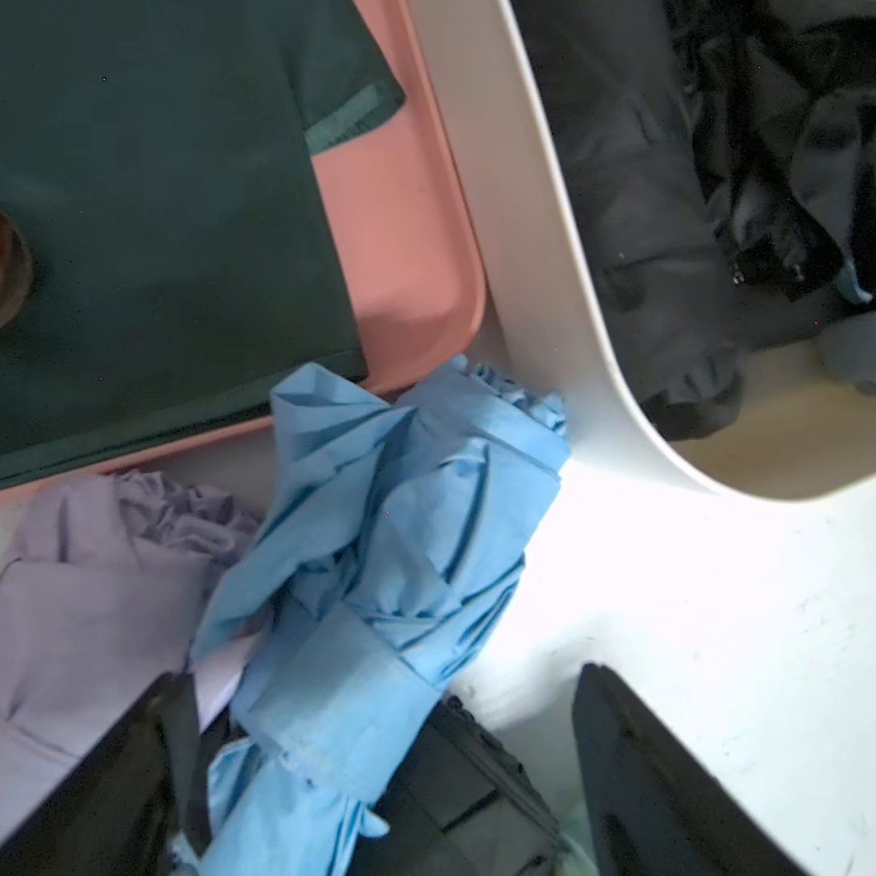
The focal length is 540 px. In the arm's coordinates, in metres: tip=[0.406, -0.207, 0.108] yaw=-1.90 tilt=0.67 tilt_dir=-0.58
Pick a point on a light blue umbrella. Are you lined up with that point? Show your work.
Light blue umbrella: at (403, 517)
Spot straight below the gripper: (361, 639)
Gap right in the image ≈ 0.011 m
Gap up in the image ≈ 0.027 m
Image right, in the arm's axes = (cos(yaw), sin(yaw)) = (cos(-1.90), sin(-1.90)) = (-0.323, -0.946)
Image up, in the arm's axes = (-sin(yaw), cos(yaw)) = (0.946, -0.323)
Move = gap right × image right + gap up × image up = 0.011 × (-0.323, -0.946) + 0.027 × (0.946, -0.323) = (0.022, -0.019) m
New position = tip + move = (0.406, -0.207) + (0.022, -0.019) = (0.428, -0.226) m
Distance to move = √(0.022² + (-0.019)²) = 0.029 m
Lined up (within 0.02 m)? 0.029 ≥ 0.02, so no
